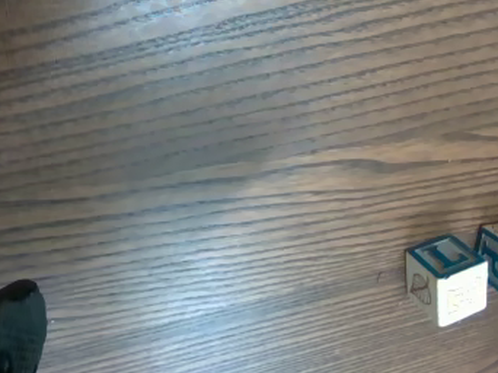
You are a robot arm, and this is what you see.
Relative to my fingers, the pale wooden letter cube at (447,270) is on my right.
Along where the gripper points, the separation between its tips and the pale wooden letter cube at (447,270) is 11.1 centimetres.
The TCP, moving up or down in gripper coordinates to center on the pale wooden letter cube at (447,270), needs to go 8.8 centimetres down.
